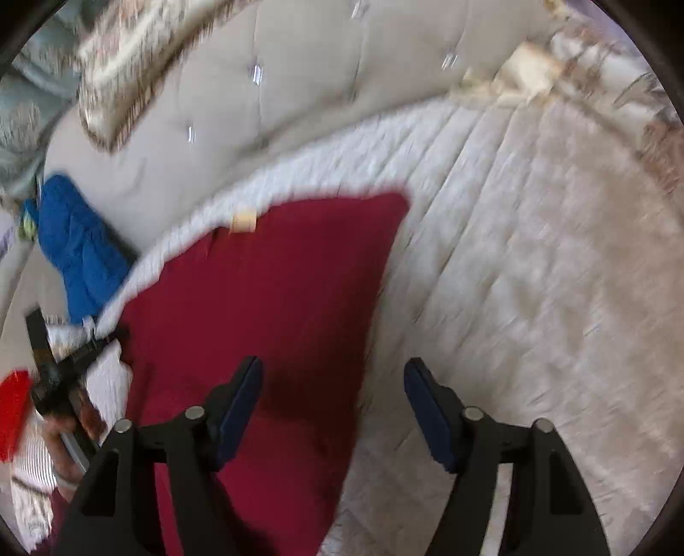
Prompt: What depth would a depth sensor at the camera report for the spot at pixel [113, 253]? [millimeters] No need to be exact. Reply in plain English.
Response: 529 mm, roughly.

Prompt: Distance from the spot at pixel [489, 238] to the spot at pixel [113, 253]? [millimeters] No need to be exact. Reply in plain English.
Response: Roughly 798 mm in a straight line.

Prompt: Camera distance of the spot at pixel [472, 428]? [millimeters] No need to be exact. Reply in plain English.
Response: That's 64 mm.

